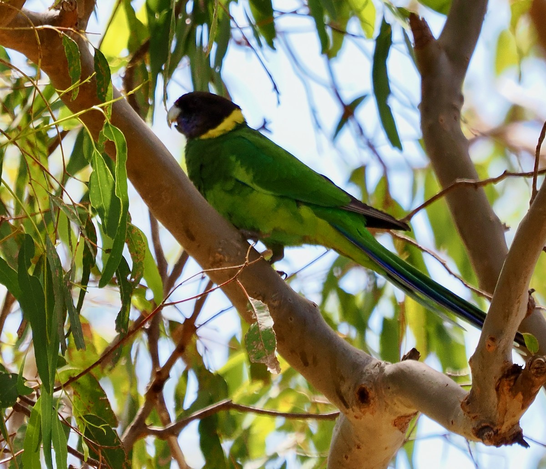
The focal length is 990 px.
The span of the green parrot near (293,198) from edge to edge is 72 mm.
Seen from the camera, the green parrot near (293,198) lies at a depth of 829 mm.
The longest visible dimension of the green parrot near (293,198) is 350 mm.
